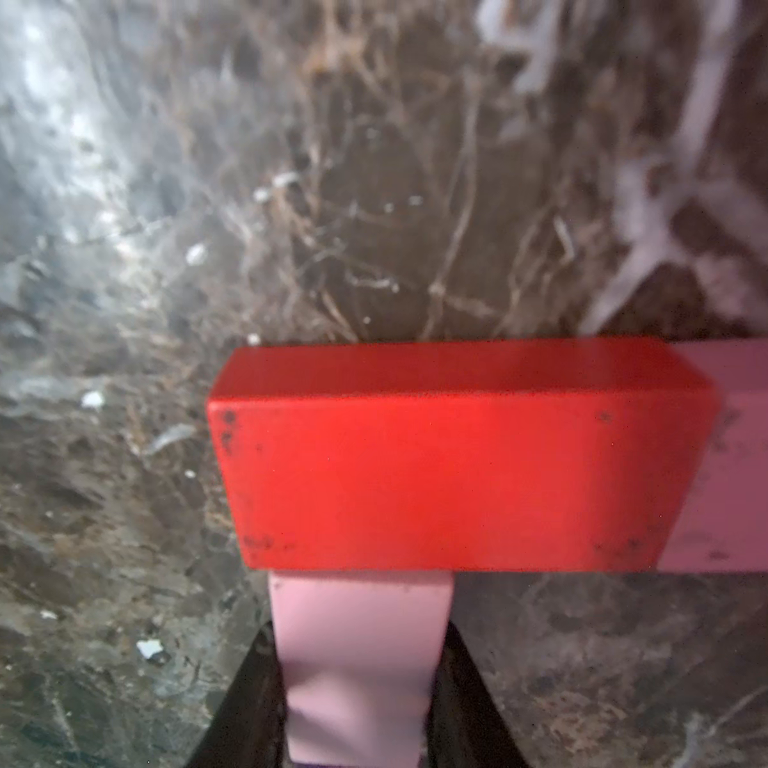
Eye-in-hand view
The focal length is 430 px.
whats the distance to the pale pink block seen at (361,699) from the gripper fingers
about 0.015 metres
